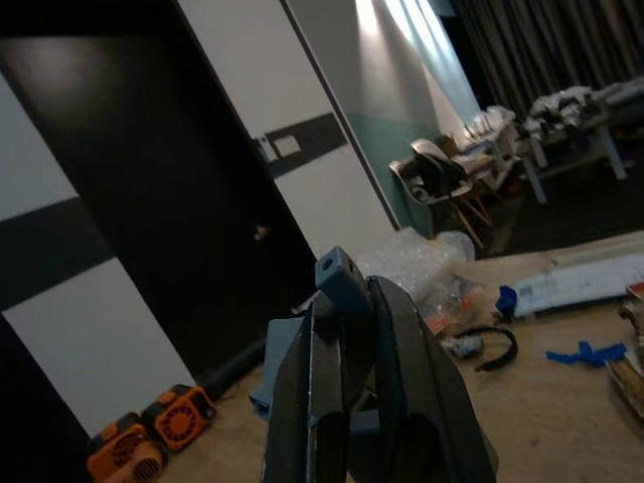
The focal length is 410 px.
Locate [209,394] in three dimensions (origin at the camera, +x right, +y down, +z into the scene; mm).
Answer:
(-185, 255, 676)

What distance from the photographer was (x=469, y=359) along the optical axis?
16.21 inches

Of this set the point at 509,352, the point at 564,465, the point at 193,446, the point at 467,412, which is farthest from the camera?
the point at 193,446

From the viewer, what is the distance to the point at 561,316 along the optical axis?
40.5cm

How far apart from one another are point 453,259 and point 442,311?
159 mm

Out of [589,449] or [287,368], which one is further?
[589,449]

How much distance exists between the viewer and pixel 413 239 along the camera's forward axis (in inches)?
26.49

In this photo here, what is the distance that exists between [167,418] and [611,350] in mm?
541

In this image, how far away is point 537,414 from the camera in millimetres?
304

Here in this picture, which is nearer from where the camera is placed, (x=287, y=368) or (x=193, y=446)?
(x=287, y=368)

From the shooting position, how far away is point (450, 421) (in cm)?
6.7

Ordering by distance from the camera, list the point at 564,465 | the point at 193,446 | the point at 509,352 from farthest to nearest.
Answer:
1. the point at 193,446
2. the point at 509,352
3. the point at 564,465

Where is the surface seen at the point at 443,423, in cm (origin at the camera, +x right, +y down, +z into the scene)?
(2.0, 3.0, 6.6)

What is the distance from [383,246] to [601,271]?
0.30 meters

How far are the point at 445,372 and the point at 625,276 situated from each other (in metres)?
0.41

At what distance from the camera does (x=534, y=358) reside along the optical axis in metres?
0.36

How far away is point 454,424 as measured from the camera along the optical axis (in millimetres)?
67

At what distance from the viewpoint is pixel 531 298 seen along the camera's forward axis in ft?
1.43

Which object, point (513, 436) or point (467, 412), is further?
point (513, 436)

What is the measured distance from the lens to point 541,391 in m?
0.32

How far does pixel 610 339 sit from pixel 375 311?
1.111ft

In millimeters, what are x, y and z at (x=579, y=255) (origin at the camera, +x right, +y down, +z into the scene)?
(286, 17, 456)

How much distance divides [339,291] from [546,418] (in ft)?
0.93
